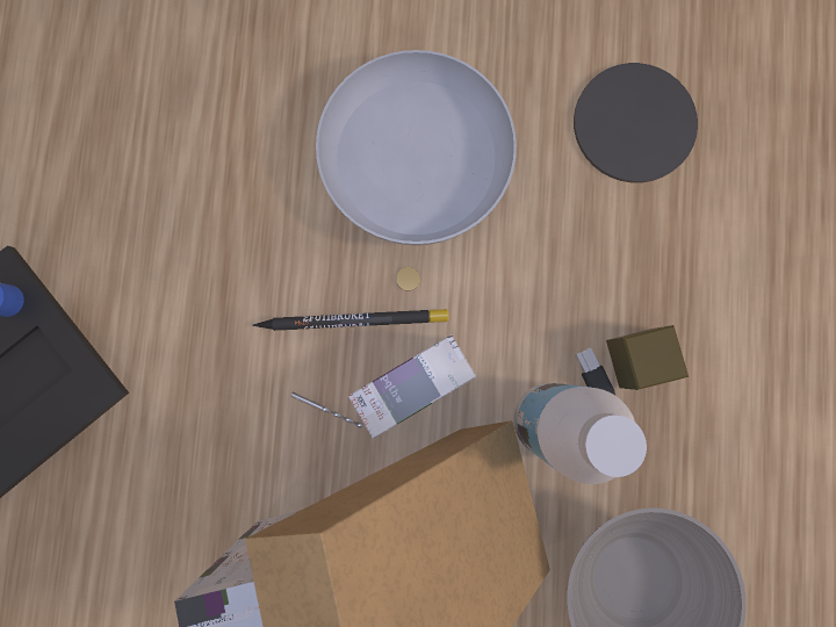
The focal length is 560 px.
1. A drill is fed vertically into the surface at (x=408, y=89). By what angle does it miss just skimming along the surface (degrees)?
90 degrees
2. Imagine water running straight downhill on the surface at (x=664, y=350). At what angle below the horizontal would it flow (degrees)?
0 degrees
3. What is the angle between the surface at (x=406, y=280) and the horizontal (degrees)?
0 degrees
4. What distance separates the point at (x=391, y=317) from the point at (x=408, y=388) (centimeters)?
6 cm
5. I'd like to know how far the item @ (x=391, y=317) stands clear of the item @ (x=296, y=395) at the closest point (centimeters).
5 cm
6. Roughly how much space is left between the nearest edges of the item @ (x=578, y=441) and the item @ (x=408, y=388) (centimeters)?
4 cm
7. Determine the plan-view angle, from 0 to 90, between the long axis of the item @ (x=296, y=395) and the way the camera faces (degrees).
67 degrees
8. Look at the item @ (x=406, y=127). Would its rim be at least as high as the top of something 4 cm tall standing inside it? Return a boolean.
false
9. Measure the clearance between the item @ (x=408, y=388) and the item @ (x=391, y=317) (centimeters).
1 cm
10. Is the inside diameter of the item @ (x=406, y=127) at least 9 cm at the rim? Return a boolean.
true
